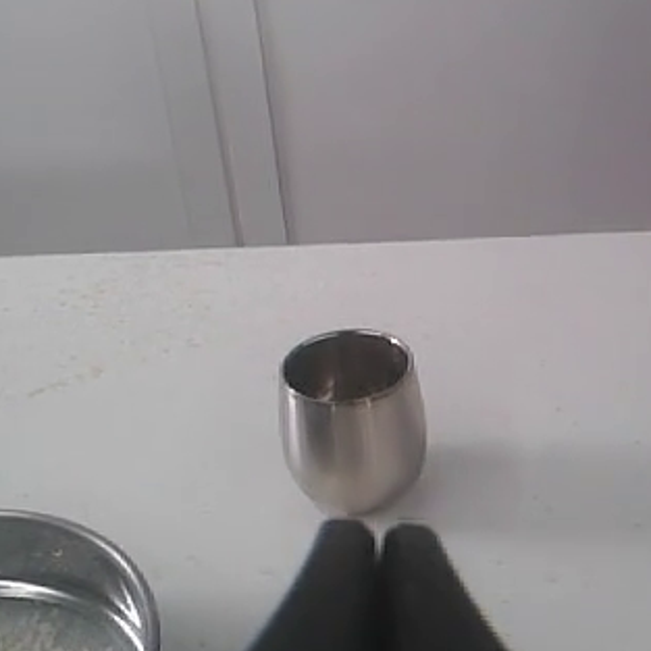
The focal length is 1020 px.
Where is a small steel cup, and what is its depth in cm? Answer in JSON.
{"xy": [383, 417], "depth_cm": 49.2}
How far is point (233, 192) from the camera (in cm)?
122.9
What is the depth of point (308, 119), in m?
1.18
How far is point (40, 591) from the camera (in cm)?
48.9
